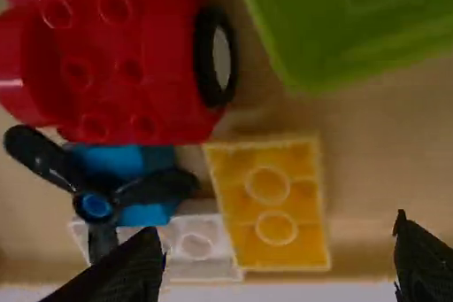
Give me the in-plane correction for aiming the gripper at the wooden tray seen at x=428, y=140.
right: 1.9 inches and up: 0.7 inches

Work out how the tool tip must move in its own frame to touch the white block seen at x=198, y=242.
left: 1.2 inches, down: 1.0 inches and forward: 1.0 inches

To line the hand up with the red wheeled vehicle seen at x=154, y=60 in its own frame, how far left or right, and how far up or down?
left: 1.1 inches and up: 1.9 inches

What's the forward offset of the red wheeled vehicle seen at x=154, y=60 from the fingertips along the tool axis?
0.3 inches

